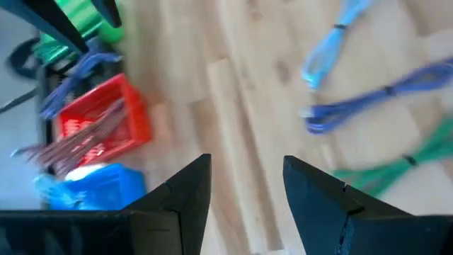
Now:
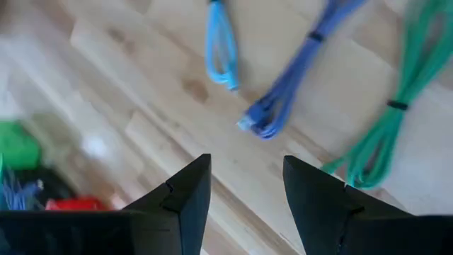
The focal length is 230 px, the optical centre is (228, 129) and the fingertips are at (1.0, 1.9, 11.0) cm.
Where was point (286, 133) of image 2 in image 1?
[325, 138]
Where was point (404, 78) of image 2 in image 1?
[423, 146]
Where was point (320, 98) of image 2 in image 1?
[364, 129]
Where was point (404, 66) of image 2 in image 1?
[427, 139]
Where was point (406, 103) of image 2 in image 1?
[416, 161]
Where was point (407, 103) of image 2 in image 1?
[417, 161]
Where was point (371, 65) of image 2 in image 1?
[408, 128]
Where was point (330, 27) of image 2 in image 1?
[401, 90]
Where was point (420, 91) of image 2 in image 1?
[428, 159]
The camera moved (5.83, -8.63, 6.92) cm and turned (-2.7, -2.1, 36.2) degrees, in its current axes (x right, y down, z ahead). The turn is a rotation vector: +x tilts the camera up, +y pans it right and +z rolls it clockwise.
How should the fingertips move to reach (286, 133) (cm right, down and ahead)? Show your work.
Match in image 1: (325, 138)
Lens distortion: small
Without the rotation = (325, 138) rotated by (2.7, 2.1, -36.2) degrees = (318, 65)
Shift in y = 65 − 133 = -68 px
Pixels from centre = 65 − 129 = -64 px
Depth = (focal length × move down − pixels from centre × move ahead) ÷ shift = (230 × (-8.63) − (-64) × 6.92) ÷ (-68) = (-1984.9 − (-442.88)) ÷ (-68) = -1542.02 ÷ (-68) = 22.7 cm
Right of the camera = (x − centre x) × depth ÷ focal length = (286 − 228) × 22.7 ÷ 230 = 5.7 cm
Down from the camera = (y − centre y) × depth ÷ focal length = (133 − 129) × 22.7 ÷ 230 = 0.4 cm
From the fingertips = (right, down, depth) − fingertips = (5.7, 0.4, 22.7) − (1.0, 1.9, 11.0) = (4.7, -1.5, 11.7) cm
Between the fingers? no
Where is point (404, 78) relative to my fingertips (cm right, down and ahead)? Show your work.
Match in image 1: (423, 146)
Lens distortion: small
Without the rotation = (423, 146) rotated by (2.7, 2.1, -36.2) degrees = (407, 10)
Shift in y = 10 − 78 = -68 px
Pixels from centre = 10 − 129 = -119 px
Depth = (focal length × move down − pixels from centre × move ahead) ÷ shift = (230 × (-8.63) − (-119) × 6.92) ÷ (-68) = (-1984.9 − (-823.48)) ÷ (-68) = -1161.42 ÷ (-68) = 17.1 cm
Right of the camera ≈ 13.3 cm
Down from the camera ≈ -3.8 cm
From the fingertips = (right, down, depth) − fingertips = (13.3, -3.8, 17.1) − (1.0, 1.9, 11.0) = (12.3, -5.7, 6.1) cm
Between the fingers? no
